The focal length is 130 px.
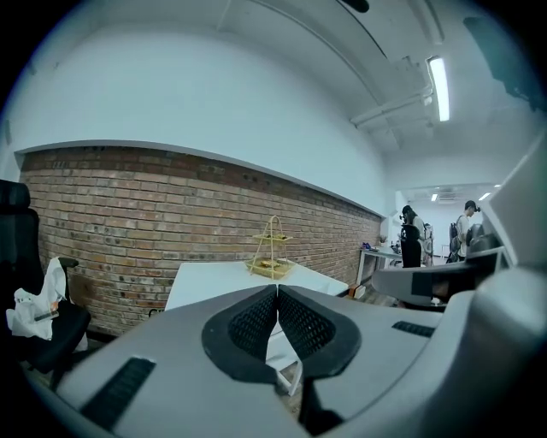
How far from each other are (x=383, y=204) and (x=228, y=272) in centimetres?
297.1

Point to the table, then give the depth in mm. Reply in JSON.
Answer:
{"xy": [214, 278], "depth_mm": 576}

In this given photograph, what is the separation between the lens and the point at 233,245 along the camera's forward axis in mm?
868

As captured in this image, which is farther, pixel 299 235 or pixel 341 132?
pixel 341 132

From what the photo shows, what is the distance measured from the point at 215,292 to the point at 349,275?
6.442 feet

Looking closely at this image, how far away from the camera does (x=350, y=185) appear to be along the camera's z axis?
55.90 inches

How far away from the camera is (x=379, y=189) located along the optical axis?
2.033 metres

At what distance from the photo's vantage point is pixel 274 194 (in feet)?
3.377

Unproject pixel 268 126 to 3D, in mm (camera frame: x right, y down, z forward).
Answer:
(-48, -720, 838)

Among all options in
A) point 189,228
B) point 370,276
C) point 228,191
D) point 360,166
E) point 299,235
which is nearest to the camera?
point 189,228

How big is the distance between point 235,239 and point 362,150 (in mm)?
2243

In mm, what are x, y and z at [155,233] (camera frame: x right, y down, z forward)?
(-711, 64, 611)

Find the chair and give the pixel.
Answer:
[63,330]

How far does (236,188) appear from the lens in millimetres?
869

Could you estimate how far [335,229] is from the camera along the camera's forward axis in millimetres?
1472

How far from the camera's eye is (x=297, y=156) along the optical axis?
0.978m

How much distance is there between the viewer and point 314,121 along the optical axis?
1088mm

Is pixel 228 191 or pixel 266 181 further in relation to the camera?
pixel 266 181

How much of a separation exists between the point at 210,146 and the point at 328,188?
105.2cm
